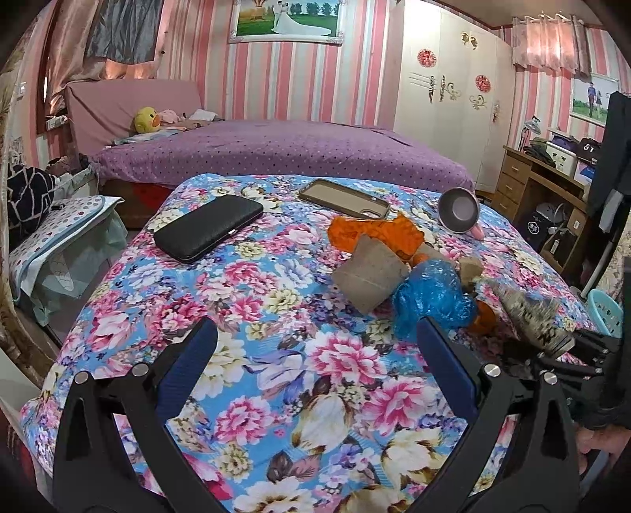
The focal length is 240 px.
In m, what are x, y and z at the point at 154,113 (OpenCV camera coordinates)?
(-1.209, -1.037, 1.319)

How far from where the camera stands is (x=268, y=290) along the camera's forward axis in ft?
0.751

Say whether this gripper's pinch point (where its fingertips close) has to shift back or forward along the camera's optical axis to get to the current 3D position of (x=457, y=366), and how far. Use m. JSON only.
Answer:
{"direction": "back", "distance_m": 0.061}

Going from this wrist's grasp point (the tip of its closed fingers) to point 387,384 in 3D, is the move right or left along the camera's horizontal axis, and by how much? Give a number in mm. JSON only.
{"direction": "right", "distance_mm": 52}

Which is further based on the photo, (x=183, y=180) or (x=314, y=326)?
(x=183, y=180)

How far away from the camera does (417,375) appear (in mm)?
161

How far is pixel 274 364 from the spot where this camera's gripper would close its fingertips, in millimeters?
64

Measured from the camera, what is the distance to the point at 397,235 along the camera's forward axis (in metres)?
0.212

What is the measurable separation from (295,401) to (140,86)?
90.10 inches

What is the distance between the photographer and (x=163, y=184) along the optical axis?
967 mm

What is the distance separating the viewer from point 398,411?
134mm

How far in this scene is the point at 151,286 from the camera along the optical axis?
20.4 cm

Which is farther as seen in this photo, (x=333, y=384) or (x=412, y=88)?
(x=412, y=88)

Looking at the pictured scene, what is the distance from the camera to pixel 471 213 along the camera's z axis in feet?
1.155

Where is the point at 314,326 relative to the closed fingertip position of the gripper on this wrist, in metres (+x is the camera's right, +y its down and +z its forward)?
(0.000, 0.028, 0.066)

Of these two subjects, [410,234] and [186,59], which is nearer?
[410,234]

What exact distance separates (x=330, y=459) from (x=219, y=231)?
26.4cm

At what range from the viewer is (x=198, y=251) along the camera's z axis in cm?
25.3

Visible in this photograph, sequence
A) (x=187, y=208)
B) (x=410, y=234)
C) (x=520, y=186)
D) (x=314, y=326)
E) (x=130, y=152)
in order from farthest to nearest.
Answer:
1. (x=520, y=186)
2. (x=130, y=152)
3. (x=187, y=208)
4. (x=410, y=234)
5. (x=314, y=326)

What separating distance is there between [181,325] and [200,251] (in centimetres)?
10.2

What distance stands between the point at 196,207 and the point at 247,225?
3.88 inches

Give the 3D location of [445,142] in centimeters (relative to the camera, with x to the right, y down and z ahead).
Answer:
(139.0, -116.0, 215.2)

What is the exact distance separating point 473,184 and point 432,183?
0.265 metres

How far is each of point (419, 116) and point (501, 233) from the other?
7.254ft

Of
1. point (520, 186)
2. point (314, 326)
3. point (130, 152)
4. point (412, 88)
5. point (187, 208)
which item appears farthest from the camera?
point (412, 88)

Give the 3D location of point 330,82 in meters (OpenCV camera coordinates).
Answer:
(0.173, -1.959, 2.336)

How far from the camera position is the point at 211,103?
238.7 cm
